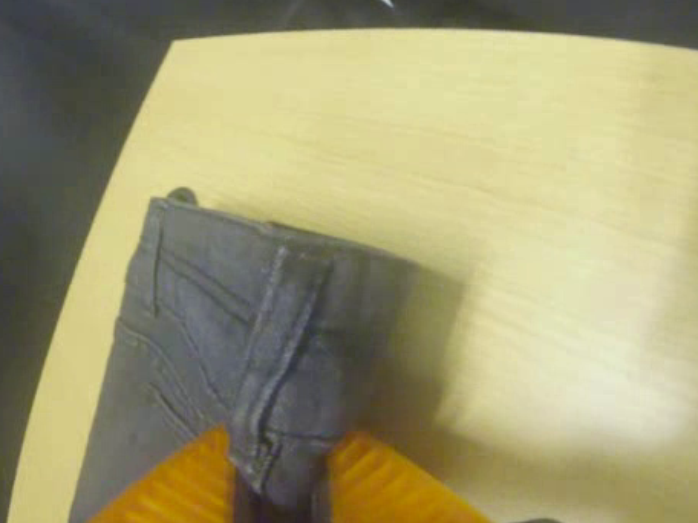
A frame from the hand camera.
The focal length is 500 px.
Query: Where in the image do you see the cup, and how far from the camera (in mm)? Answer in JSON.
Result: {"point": null, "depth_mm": null}
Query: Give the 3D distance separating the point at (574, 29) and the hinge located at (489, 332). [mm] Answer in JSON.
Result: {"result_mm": null}
